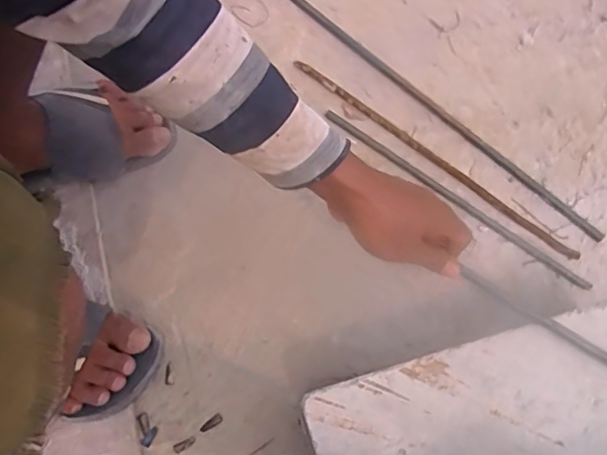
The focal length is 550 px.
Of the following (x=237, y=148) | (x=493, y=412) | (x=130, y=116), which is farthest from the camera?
(x=130, y=116)

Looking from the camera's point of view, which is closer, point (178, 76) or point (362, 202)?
point (178, 76)

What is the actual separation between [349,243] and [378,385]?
20.1 cm

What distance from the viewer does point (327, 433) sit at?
483 mm

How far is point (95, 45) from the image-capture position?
369 mm

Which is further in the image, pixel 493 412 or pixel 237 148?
pixel 493 412

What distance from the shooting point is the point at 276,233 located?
0.646 metres

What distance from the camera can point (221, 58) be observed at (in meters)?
0.390

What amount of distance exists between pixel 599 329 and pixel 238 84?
40.5cm

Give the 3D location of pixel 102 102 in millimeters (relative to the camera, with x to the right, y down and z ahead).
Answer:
(-242, -151, 657)

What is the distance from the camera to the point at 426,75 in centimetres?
72.5

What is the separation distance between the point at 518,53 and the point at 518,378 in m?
0.452

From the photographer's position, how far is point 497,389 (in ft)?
1.626

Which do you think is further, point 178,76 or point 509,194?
point 509,194

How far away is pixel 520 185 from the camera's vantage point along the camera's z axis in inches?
26.50

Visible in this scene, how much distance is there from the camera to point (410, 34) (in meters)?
0.747

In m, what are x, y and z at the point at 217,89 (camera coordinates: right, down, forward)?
(-0.062, -0.100, 0.394)

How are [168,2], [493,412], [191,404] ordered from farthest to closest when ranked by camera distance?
[191,404], [493,412], [168,2]

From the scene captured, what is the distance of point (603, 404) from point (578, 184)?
0.293 m

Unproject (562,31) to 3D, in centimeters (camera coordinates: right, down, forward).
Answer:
(35.6, -27.0, 75.1)

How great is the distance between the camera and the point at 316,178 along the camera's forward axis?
438 millimetres

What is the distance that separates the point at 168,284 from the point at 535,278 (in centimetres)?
42.7

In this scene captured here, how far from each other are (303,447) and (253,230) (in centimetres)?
24.6
